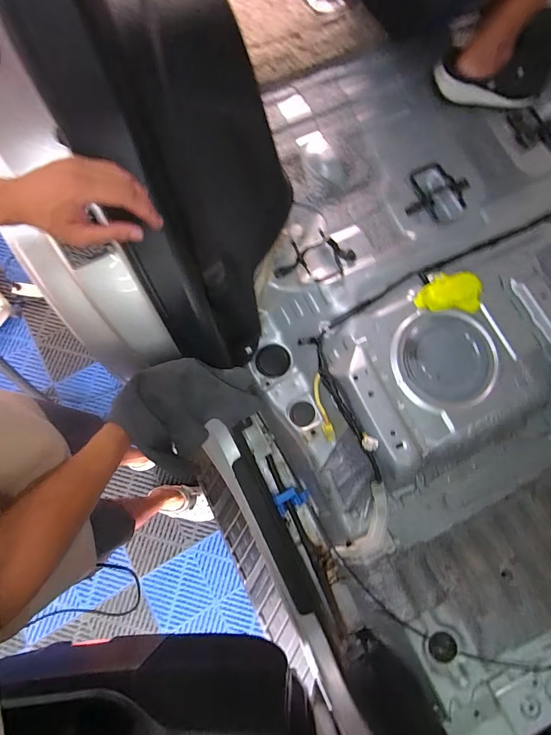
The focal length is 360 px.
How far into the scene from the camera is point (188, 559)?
4.141 ft

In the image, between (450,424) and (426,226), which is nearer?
(450,424)

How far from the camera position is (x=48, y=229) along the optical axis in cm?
37.8

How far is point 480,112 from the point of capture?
773 mm

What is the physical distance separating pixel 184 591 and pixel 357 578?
79.7cm

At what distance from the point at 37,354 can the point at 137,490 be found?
687 mm

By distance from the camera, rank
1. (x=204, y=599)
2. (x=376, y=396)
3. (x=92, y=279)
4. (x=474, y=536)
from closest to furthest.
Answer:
(x=92, y=279)
(x=376, y=396)
(x=474, y=536)
(x=204, y=599)

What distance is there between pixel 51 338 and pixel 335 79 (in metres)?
1.331

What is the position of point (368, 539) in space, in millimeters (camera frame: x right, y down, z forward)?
(186, 343, 711)

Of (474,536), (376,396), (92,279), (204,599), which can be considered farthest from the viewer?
(204,599)

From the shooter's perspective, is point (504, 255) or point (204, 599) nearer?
point (504, 255)

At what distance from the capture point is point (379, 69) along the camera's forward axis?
30.39 inches

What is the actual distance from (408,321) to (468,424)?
0.723 feet

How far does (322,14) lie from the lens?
0.775 meters

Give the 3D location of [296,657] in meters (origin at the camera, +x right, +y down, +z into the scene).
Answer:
(0.047, 0.654, 0.803)

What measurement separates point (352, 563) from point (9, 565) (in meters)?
0.603

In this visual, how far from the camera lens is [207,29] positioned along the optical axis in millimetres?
544

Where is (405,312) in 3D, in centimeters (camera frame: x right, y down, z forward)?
(25.4, -10.7, 69.4)

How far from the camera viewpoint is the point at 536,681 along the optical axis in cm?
64.4

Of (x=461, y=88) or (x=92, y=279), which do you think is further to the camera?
(x=461, y=88)

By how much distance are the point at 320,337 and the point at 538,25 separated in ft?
2.611

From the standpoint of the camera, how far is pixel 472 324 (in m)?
0.667

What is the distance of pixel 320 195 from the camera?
751mm
